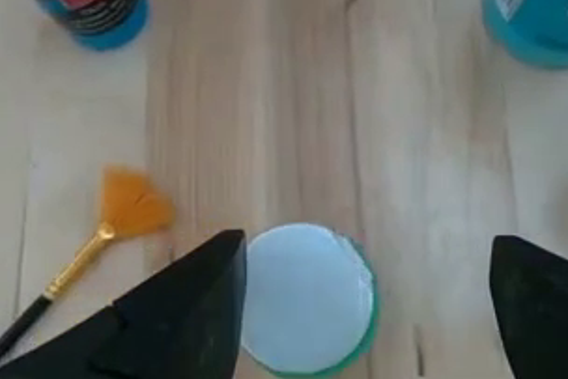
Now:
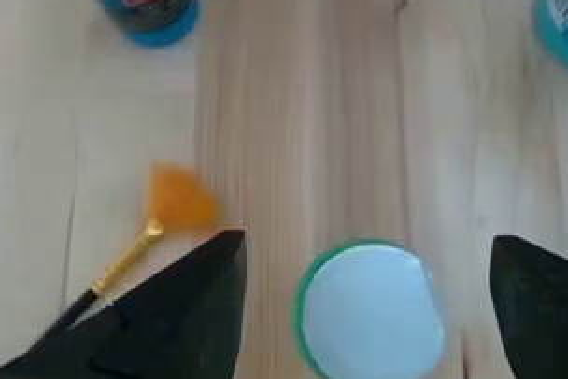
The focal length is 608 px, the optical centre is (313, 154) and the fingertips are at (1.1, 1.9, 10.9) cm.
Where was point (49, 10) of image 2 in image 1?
out of view
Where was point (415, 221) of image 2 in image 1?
[369, 216]
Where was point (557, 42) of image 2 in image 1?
[505, 32]
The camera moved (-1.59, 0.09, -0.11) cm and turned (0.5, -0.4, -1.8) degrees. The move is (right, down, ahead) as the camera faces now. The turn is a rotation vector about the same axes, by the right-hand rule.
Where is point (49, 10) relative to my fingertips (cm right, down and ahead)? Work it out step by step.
Same point in image 1: out of view, so can't triangulate
Depth by eye: about 24.1 cm
Right of the camera: about -10.6 cm
Down from the camera: about -5.8 cm
From the fingertips = (right, down, depth) - fingertips = (-10.6, -5.8, 24.1) - (1.1, 1.9, 10.9) = (-11.7, -7.7, 13.2) cm
Would the fingertips close on that exact spot? no
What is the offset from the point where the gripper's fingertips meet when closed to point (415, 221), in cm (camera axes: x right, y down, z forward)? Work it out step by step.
Same point in image 1: (369, 216)
Lens distortion: small
With the camera's turn undone = (369, 216) rotated by (-0.5, 0.4, 1.8) degrees = (371, 223)
Disparity in x = 371 - 415 = -44 px
Pixels from centre = 371 - 313 = 58 px
Depth = (focal length * move right - pixels from centre * move ahead) / disparity = (608 * (-1.59) - 58 * (-0.11)) / (-44) = (-966.72 - (-6.38)) / (-44) = -960.34 / (-44) = 21.8 cm
Right of the camera = (x - centre x) * depth / focal length = (415 - 313) * 21.8 / 608 = 3.7 cm
Down from the camera = (y - centre y) * depth / focal length = (221 - 154) * 21.8 / 608 = 2.4 cm
From the fingertips = (right, down, depth) - fingertips = (3.7, 2.4, 21.8) - (1.1, 1.9, 10.9) = (2.6, 0.5, 10.9) cm
Would the fingertips close on that exact spot? no
